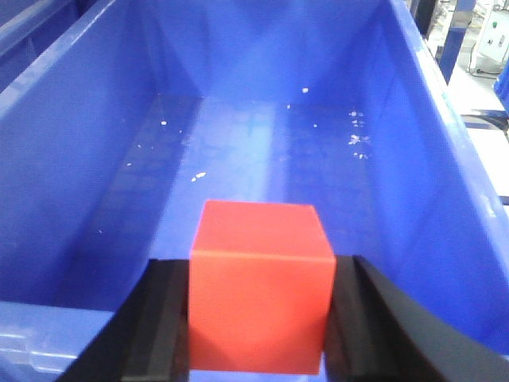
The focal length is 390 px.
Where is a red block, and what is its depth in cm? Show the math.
Pixel: (262, 286)
Opposite edges: (189, 284), (332, 291)
Apparent size = √((332 - 189)² + (291 - 284)²) = 143 px
Physical size ≈ 3.4 cm
Depth = focal length · physical size / apparent size = 390 · 3.4 / 143 = 9.3 cm
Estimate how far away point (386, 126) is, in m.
0.441
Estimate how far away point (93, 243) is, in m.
0.410
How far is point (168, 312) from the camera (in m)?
0.086
